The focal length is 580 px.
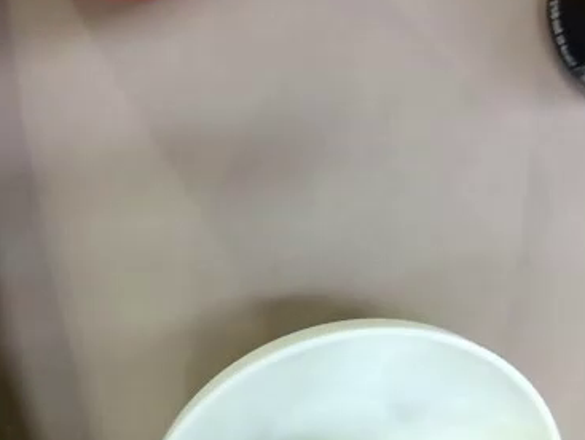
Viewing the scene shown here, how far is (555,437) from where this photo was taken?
12.6 centimetres

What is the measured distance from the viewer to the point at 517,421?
5.19 inches

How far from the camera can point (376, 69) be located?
0.168 metres

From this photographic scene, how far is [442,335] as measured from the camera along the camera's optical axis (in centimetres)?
12.4

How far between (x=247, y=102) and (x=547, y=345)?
12.5cm

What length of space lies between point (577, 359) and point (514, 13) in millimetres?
118

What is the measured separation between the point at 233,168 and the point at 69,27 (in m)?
0.065

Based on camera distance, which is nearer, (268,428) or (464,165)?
(268,428)

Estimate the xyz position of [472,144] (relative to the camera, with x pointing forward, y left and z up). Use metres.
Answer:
(0.173, -0.056, 0.024)

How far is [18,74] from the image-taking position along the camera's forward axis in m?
0.155

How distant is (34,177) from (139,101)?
38 mm

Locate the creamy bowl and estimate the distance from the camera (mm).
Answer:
(388, 399), 139 mm

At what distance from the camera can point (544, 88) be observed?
175mm

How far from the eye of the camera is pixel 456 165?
0.567 feet

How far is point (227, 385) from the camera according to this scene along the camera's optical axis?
11.8 centimetres

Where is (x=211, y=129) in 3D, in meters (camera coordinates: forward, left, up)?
(0.163, 0.023, 0.026)

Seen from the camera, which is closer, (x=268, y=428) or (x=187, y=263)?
(x=268, y=428)
